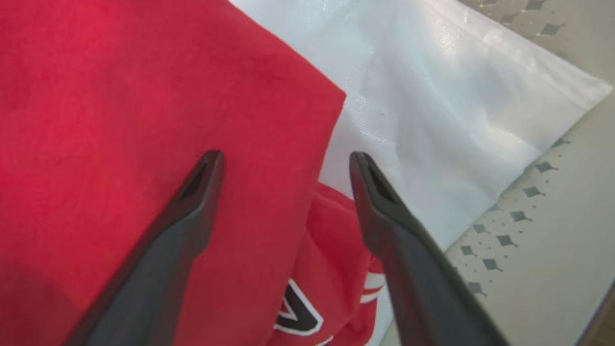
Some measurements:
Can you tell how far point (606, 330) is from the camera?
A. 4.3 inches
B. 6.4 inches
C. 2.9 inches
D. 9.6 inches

A

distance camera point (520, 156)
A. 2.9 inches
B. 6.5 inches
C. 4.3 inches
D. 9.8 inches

B

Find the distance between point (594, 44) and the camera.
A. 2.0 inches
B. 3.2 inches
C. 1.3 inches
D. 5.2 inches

D

